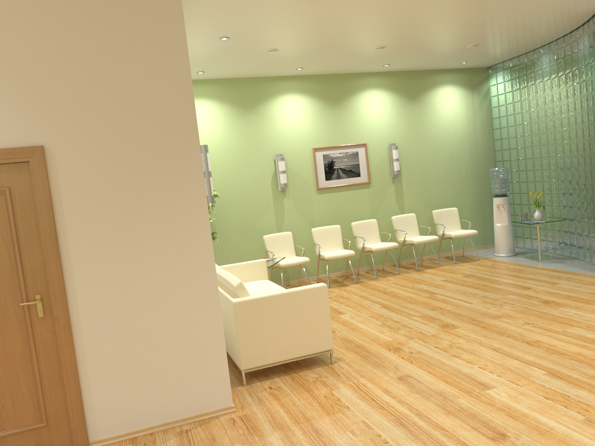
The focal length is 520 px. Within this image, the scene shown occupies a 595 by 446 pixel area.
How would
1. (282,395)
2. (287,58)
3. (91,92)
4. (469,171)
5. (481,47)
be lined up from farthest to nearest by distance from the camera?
(469,171) > (481,47) > (287,58) > (282,395) > (91,92)

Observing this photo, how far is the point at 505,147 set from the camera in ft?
30.8

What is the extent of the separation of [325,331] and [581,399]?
6.69 feet

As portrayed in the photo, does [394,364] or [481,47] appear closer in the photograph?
[394,364]

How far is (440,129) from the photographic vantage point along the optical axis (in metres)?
9.26

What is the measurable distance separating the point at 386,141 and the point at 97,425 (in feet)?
21.9

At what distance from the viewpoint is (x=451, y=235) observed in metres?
8.57

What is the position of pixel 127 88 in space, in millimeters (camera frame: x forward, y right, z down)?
(3588, -1184, -937)

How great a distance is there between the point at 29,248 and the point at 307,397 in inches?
90.7

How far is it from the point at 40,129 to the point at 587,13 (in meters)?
6.42

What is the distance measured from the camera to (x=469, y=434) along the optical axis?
324 cm

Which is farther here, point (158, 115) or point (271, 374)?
point (271, 374)

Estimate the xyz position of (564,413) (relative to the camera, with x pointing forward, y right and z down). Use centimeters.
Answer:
(337, 175, 125)

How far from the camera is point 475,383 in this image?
397cm

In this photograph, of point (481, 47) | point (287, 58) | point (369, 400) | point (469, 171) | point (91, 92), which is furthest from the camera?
point (469, 171)

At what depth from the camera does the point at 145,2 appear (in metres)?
3.60

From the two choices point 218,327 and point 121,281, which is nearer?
point 121,281

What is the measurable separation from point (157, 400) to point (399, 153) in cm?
645

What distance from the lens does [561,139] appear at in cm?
796

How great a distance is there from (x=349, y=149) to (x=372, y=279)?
2.22 meters

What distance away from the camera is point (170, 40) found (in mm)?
3670

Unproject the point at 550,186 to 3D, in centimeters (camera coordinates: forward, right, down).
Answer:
(838, 412, -60)

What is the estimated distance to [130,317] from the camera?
12.0 ft
